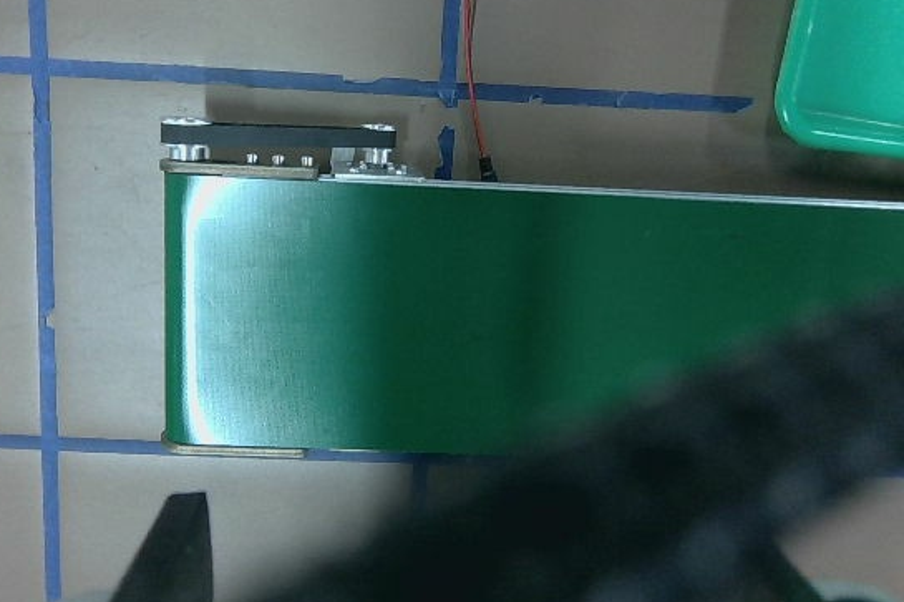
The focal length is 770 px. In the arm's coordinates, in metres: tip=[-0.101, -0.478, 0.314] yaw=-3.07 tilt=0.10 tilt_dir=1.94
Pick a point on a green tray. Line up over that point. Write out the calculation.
Green tray: at (840, 98)
Going straight down, the gripper lands at: (387, 245)
Error right in the picture ≈ 0.280 m
Error up in the picture ≈ 0.071 m
Picture right, in the arm's axes = (cos(yaw), sin(yaw)) = (cos(-3.07), sin(-3.07)) = (-0.997, -0.072)
Picture up, in the arm's axes = (-sin(yaw), cos(yaw)) = (0.072, -0.997)
Move = error right × picture right + error up × picture up = 0.280 × (-0.997, -0.072) + 0.071 × (0.072, -0.997) = (-0.274, -0.091) m
Goal = tip + move = (-0.101, -0.478) + (-0.274, -0.091) = (-0.375, -0.569) m
Length of the move = √((-0.274)² + (-0.091)²) = 0.289 m
Lined up already (within 0.02 m)? 0.289 ≥ 0.02, so no
